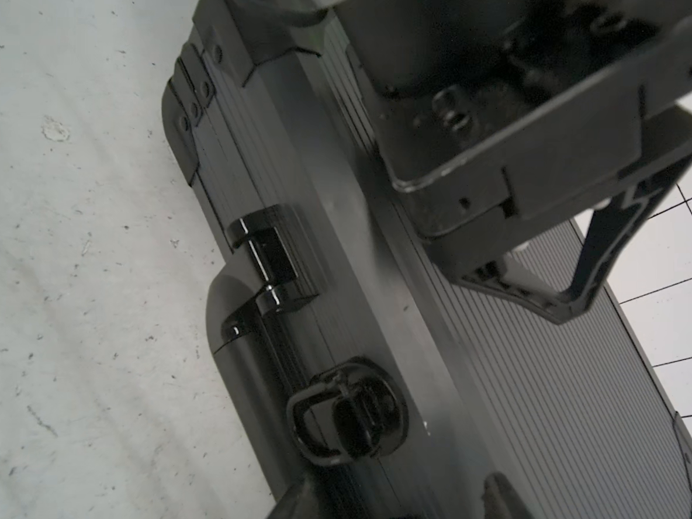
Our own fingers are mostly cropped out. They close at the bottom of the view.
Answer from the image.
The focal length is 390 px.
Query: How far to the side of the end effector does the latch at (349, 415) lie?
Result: 1.7 cm left
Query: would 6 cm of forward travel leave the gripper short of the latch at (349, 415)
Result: no
